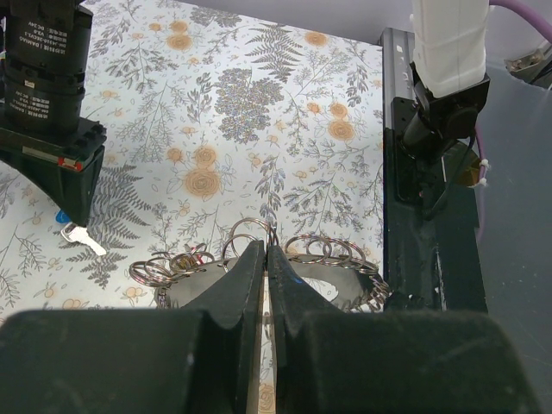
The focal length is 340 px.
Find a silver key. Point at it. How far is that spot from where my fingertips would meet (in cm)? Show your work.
Where the fingertips would meet: at (266, 251), depth ≈ 14.9 cm
Silver key: at (73, 233), depth ≈ 36.9 cm
Forward = object depth - fingertip depth = 36.9 - 14.9 = 22.0 cm
Right of the fingertips ≈ -21.4 cm
Down from the fingertips ≈ 0.8 cm
Distance = √(forward² + right² + down²) = √(22.0² + (-21.4)² + 0.8²) = 30.7 cm
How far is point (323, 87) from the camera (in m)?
0.543
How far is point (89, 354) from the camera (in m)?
0.031
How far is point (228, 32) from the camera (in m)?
0.583
